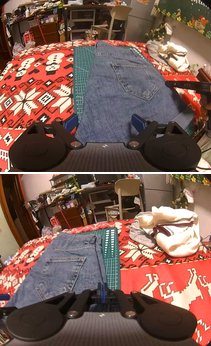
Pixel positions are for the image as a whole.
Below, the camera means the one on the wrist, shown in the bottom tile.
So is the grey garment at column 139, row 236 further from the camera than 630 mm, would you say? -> no
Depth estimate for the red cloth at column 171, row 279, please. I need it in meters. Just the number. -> 0.16
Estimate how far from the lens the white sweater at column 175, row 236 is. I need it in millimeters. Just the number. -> 186
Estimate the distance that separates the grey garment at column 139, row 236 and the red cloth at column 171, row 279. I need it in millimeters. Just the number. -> 164
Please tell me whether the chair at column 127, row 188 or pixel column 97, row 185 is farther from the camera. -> pixel column 97, row 185
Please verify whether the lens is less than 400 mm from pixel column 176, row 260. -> yes
